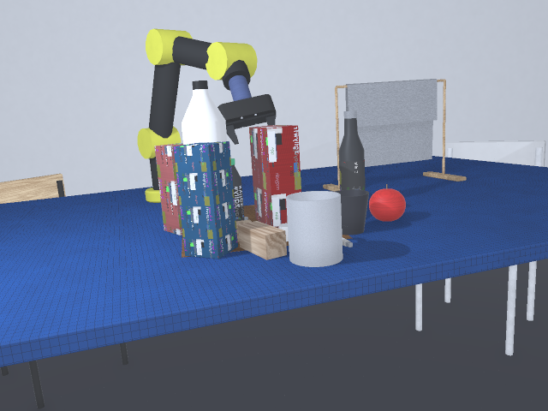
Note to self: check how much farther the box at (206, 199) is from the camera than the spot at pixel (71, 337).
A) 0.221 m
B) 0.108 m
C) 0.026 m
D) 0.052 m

A

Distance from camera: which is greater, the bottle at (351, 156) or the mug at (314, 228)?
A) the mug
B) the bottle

B

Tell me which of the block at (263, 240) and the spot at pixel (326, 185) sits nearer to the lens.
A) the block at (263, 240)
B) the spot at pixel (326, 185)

A

